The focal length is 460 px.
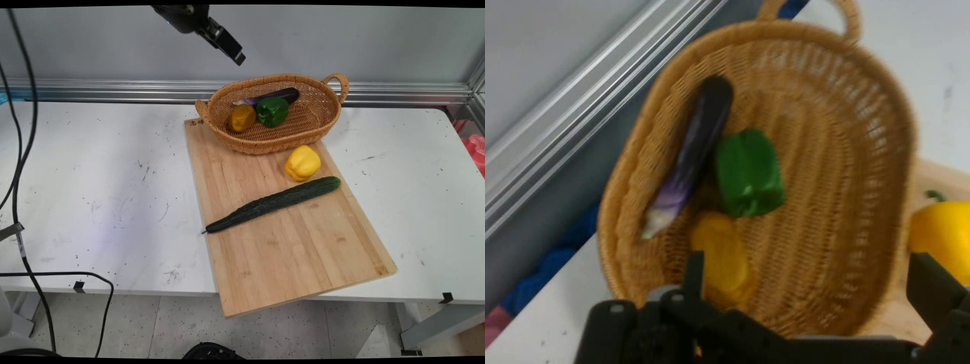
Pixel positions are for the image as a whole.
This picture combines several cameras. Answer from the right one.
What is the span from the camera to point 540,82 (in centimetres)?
54.8

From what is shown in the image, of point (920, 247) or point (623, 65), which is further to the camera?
point (623, 65)

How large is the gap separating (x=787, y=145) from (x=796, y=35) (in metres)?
0.115

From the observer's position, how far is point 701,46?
0.471m

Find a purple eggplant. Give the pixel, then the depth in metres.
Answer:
[698, 145], 0.470 metres

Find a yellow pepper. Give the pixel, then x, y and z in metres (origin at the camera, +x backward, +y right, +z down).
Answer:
(943, 236), at (-0.406, 0.189, 0.048)

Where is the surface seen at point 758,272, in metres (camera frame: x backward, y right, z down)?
(-0.451, 0.031, 0.089)

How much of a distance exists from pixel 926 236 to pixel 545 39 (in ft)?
1.486

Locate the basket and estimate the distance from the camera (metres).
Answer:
[879, 145], 0.461 metres

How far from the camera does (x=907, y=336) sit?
1.412 ft

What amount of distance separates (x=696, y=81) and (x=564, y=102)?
0.575 ft

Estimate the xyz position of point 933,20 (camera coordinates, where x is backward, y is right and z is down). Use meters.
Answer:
(-0.582, 0.259, -0.202)

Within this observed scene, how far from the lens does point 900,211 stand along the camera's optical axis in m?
0.406

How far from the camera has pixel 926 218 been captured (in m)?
0.420

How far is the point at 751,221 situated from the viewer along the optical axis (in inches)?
18.54

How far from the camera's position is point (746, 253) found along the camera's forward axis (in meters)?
0.458

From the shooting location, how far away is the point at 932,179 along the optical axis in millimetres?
492

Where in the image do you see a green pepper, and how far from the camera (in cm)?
[746, 174], 42.6 cm

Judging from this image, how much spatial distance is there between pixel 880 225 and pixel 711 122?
0.642 feet

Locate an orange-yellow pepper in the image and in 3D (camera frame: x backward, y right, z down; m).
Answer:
(721, 254), at (-0.409, -0.006, 0.065)

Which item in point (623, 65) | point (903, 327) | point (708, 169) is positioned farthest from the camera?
point (623, 65)

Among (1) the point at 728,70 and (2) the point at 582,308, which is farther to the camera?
(1) the point at 728,70
